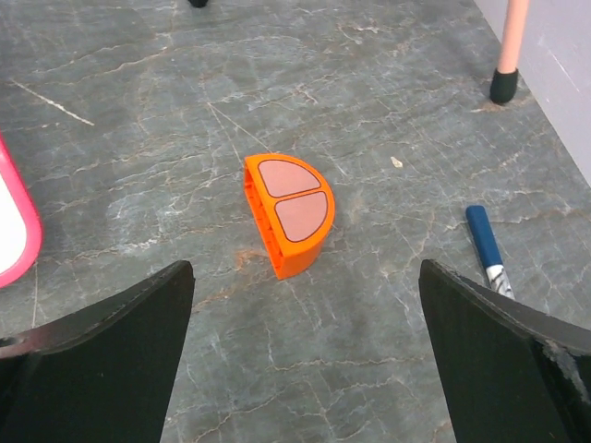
### what depth is point <139, 297> at
4.2 in

### What's the distance to point <469, 252> from the camera position?
9.6 in

### Measure the straight-line distance from point <139, 297> to point <267, 200>.
4.3 in

### Find the distance between point <113, 393> and the camera.
3.5 in

### Give the depth of point <267, 200> relative to the camera.
8.2 in

### Point <580, 234>: more than 6 in from the lens or not?
Yes

### Along the viewing direction, how far away is point <228, 101>?
11.1 in

